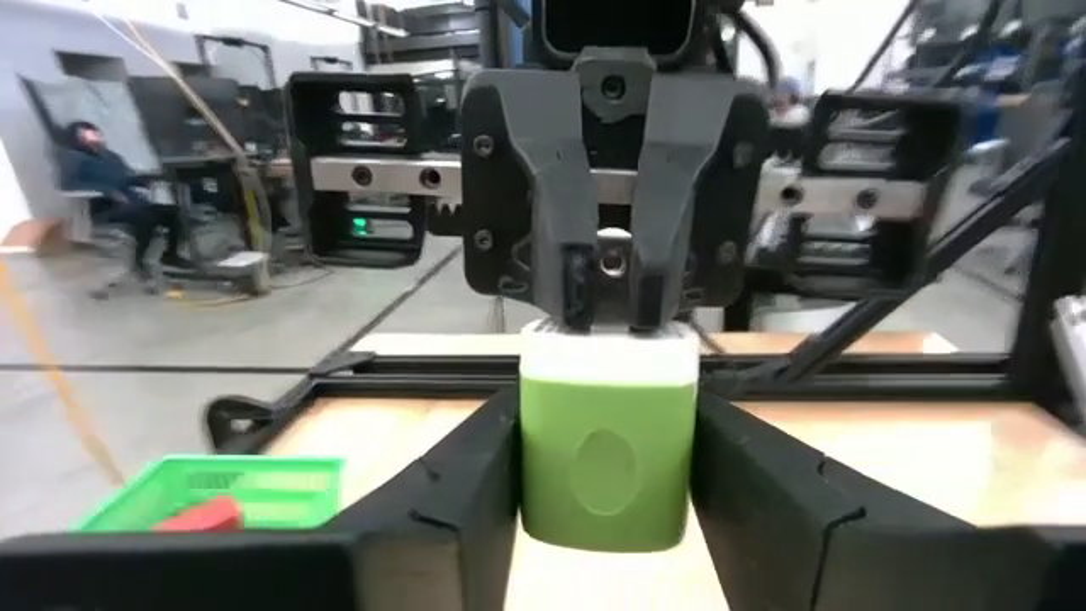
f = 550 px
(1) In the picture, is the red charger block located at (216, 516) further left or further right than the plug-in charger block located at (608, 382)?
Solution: left
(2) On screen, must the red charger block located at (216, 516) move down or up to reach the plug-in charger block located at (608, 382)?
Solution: up
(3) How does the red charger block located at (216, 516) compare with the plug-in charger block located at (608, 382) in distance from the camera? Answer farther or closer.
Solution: farther
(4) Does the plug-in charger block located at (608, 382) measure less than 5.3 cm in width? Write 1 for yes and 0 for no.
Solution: 1
